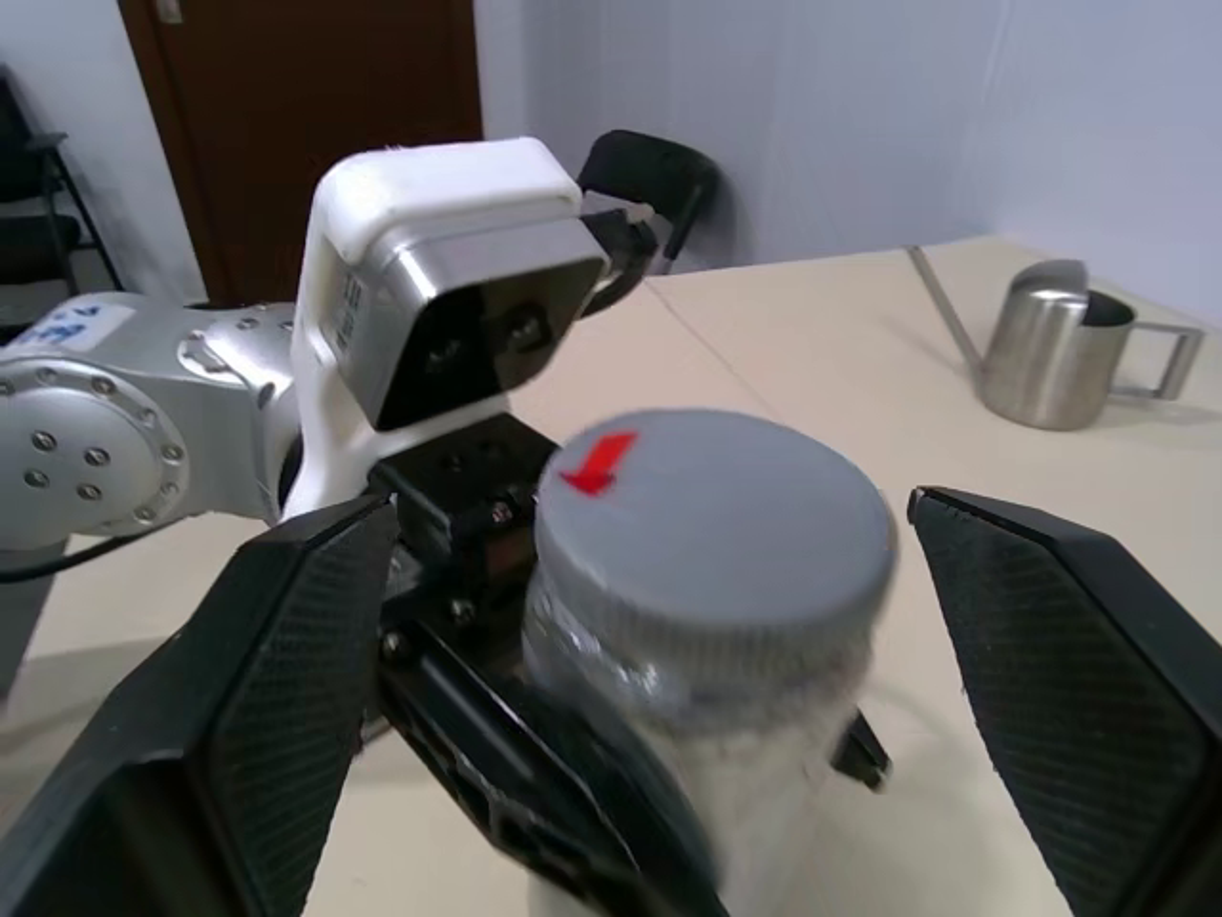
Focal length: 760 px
1. Give me the width of the ribbed grey lid, please. Give it in centimetres. Leave out the unit.
4.7
